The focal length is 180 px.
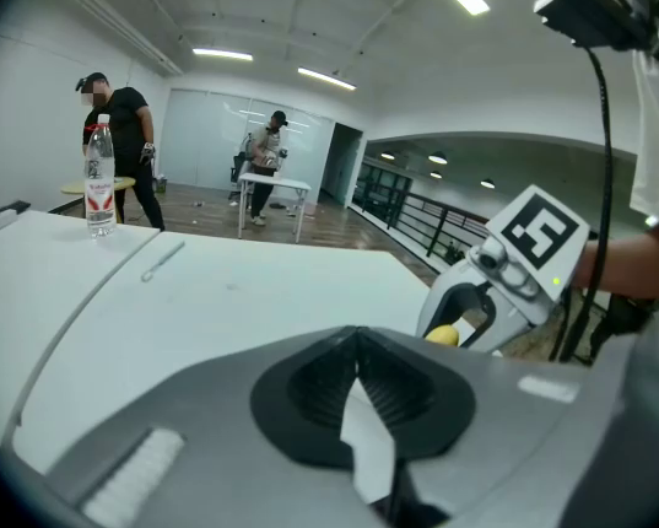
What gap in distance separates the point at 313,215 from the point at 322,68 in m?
3.622

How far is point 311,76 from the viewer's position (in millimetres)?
3111

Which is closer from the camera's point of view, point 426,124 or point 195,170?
point 426,124

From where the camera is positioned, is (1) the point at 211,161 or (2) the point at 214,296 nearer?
(2) the point at 214,296

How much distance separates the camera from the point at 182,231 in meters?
1.884

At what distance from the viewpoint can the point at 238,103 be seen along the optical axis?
3146 millimetres

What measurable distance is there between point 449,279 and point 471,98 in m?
3.281

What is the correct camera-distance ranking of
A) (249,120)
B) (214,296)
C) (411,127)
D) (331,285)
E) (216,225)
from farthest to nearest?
1. (249,120)
2. (411,127)
3. (216,225)
4. (331,285)
5. (214,296)

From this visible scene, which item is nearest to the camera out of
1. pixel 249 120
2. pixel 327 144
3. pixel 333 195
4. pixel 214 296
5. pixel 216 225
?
pixel 214 296

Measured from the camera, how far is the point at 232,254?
0.453 meters

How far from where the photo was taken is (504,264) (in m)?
0.131

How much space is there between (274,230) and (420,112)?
3.393 meters

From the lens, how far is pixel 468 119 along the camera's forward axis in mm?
1694

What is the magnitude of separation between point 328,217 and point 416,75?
3.628 meters

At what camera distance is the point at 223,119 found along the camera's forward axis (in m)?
3.246

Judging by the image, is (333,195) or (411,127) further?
(333,195)

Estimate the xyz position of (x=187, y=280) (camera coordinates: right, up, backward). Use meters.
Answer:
(-0.283, -0.040, -0.328)

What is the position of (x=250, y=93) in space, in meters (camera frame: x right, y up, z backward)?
(-1.946, 3.820, -3.078)

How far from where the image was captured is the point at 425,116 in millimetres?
2415

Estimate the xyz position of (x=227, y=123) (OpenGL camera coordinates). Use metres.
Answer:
(-2.477, 3.161, -3.320)

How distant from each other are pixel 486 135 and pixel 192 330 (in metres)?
3.191

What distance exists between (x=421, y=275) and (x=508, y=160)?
483.6cm

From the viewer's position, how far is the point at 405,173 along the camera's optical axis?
473.9 centimetres
